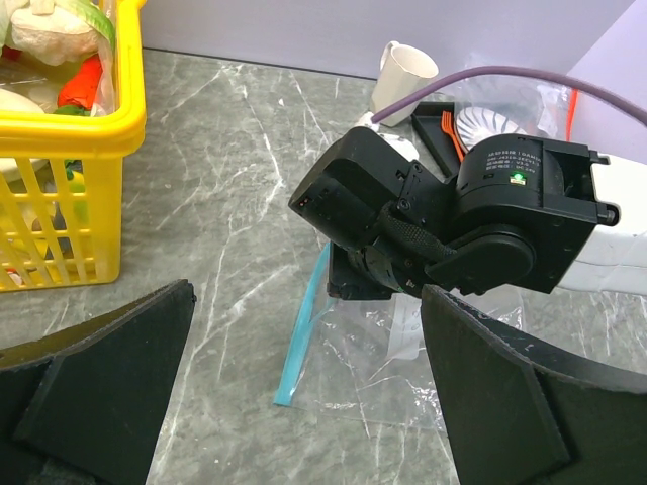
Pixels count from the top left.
the bag at (404, 349) depth - 46.9 cm
closest to lens, point (153, 49) or point (405, 389) - point (405, 389)
lens-to-point (579, 108) distance - 83.2 cm
true distance point (153, 49) to the bag at (404, 349) - 60.6 cm
